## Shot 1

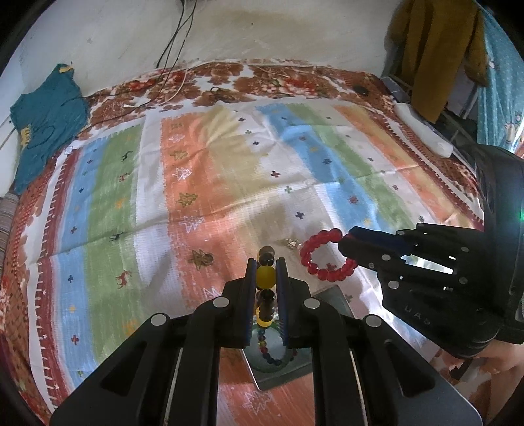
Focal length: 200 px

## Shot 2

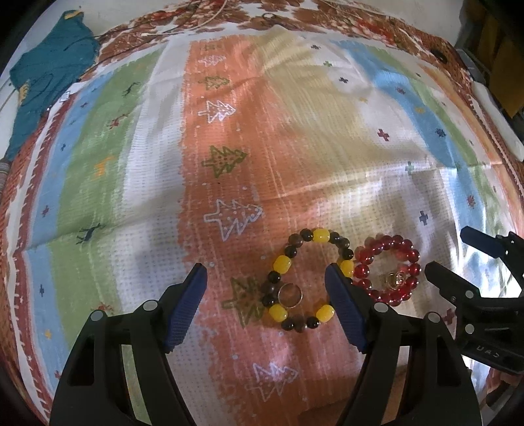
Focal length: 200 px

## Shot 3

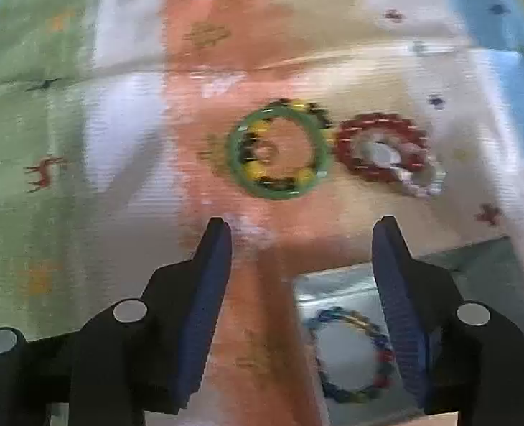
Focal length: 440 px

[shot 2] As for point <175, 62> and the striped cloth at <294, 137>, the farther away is point <175, 62>.
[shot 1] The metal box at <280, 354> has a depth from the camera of 23.0 centimetres.
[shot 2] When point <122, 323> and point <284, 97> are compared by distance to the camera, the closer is point <122, 323>.
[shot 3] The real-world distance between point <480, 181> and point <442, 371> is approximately 29.8 centimetres.
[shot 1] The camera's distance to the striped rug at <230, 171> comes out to 41.2 centimetres.
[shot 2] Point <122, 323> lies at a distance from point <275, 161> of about 16.8 centimetres.
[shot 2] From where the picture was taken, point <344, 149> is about 18.3 centimetres away.
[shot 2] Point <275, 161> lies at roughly 17.9 centimetres from the camera.
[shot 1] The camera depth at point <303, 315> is 7.3 centimetres.
